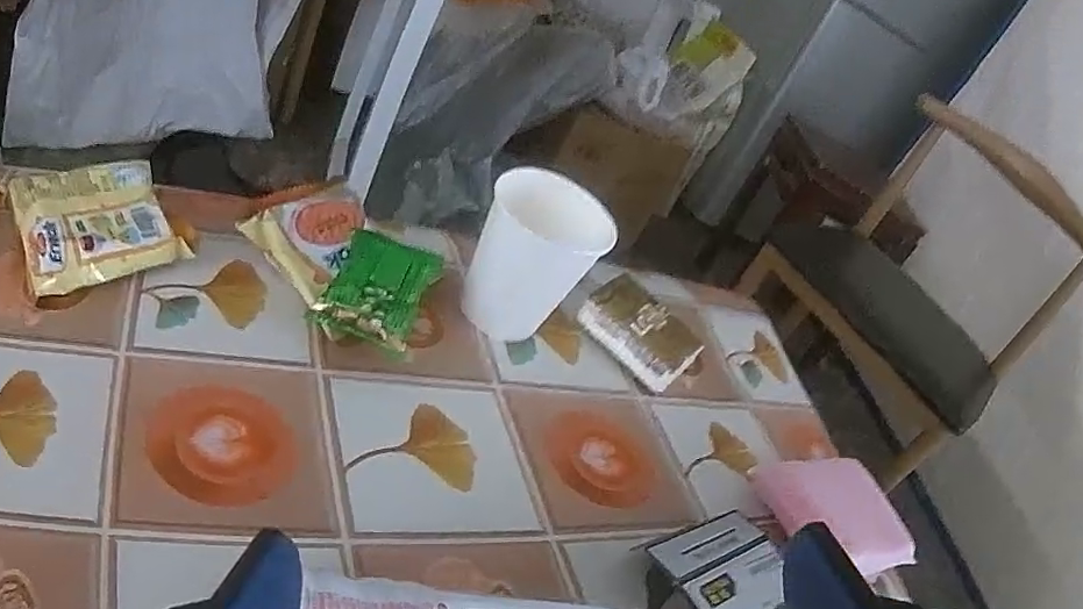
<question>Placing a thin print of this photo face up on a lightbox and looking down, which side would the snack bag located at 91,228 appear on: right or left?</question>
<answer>left</answer>
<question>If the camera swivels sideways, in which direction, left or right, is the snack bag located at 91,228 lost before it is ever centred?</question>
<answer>right</answer>
